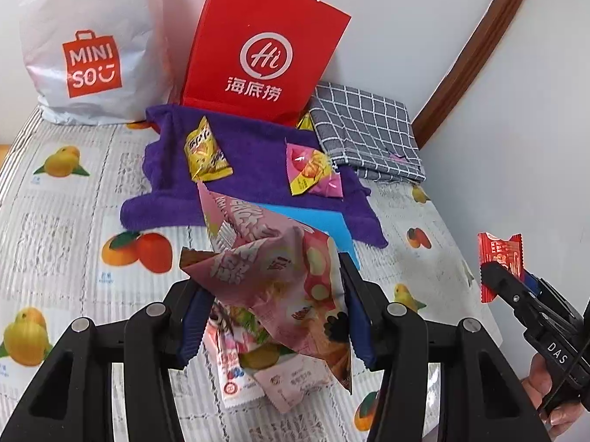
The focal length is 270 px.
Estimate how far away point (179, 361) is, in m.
0.062
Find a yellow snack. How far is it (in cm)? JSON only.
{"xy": [209, 164], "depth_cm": 35.6}
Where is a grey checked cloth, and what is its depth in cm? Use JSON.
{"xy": [365, 130], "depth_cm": 57.2}
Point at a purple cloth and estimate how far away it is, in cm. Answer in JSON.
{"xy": [252, 146], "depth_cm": 46.1}
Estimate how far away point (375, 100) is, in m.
0.620
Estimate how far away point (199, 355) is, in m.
0.215
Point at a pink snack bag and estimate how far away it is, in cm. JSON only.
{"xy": [274, 265], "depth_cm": 8.5}
